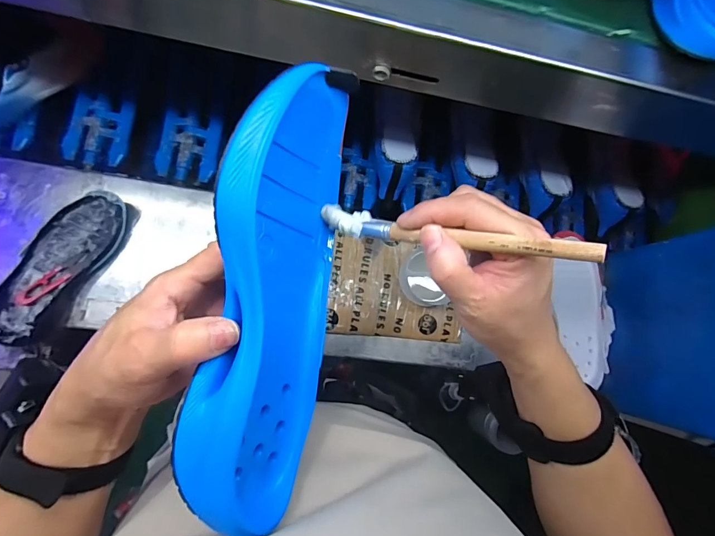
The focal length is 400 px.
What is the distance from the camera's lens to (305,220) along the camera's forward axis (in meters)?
0.28

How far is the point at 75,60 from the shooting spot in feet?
2.25

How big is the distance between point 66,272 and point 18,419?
0.41 m

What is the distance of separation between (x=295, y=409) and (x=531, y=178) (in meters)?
0.62

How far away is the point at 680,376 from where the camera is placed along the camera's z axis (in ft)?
1.90

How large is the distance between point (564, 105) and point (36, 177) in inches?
35.74

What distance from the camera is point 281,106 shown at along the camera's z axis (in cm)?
21.6

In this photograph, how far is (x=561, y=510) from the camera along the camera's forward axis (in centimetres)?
30.8

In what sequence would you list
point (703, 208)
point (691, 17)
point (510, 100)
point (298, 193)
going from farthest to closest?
point (510, 100), point (703, 208), point (691, 17), point (298, 193)

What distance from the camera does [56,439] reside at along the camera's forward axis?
0.871ft

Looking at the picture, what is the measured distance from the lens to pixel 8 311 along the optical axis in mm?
588

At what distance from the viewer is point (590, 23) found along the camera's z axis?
331 mm

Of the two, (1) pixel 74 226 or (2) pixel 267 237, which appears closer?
(2) pixel 267 237

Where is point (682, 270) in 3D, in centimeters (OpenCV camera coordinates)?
(50.7, 0.4, 58.6)

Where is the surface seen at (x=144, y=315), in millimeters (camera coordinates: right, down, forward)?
(-128, 29, 248)

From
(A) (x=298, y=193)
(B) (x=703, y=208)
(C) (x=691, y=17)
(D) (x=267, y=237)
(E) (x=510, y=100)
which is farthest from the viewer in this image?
(E) (x=510, y=100)

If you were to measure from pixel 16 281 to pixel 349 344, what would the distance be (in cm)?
48.8

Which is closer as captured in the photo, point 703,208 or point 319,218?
point 319,218

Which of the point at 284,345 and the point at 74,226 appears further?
the point at 74,226

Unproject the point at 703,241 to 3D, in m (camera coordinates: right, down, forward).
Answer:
(0.518, -0.040, 0.562)

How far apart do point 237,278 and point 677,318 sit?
2.212 ft

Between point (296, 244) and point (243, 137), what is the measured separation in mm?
83

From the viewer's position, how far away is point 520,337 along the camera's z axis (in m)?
0.24
